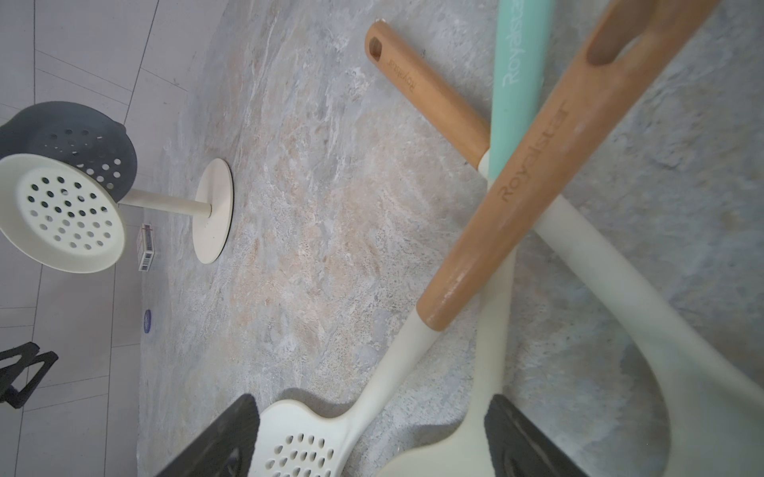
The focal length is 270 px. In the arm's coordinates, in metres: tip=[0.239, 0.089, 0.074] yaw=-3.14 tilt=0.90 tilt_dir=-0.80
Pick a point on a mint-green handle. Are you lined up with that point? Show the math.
Mint-green handle: pixel (519, 62)
Spot straight below the gripper: (452, 368)
Error right in the image ≈ 0.045 m
Error up in the image ≈ 0.125 m
Image right, in the arm's axes = (cos(yaw), sin(yaw)) = (cos(-3.14), sin(-3.14)) = (-1.000, -0.002)
Image up, in the arm's axes = (-sin(yaw), cos(yaw)) = (0.002, -1.000)
Move = error right × image right + error up × image up = 0.045 × (-1.000, -0.002) + 0.125 × (0.002, -1.000) = (-0.045, -0.125) m
Target = tip + move = (0.239, 0.089) + (-0.045, -0.125) = (0.194, -0.036) m
Distance to move = √((-0.045)² + (-0.125)²) = 0.133 m
Lined up (within 0.02 m)? 0.133 ≥ 0.02, so no
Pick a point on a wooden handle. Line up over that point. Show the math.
Wooden handle: pixel (508, 194)
Spot straight below the gripper: (452, 368)
Error right in the image ≈ 0.042 m
Error up in the image ≈ 0.070 m
Image right, in the arm's axes = (cos(yaw), sin(yaw)) = (cos(-3.14), sin(-3.14)) = (-1.000, -0.002)
Image up, in the arm's axes = (-sin(yaw), cos(yaw)) = (0.002, -1.000)
Move = error right × image right + error up × image up = 0.042 × (-1.000, -0.002) + 0.070 × (0.002, -1.000) = (-0.042, -0.070) m
Target = tip + move = (0.239, 0.089) + (-0.042, -0.070) = (0.197, 0.019) m
Distance to move = √((-0.042)² + (-0.070)²) = 0.082 m
Lined up to begin with (within 0.02 m)? 0.082 ≥ 0.02, so no
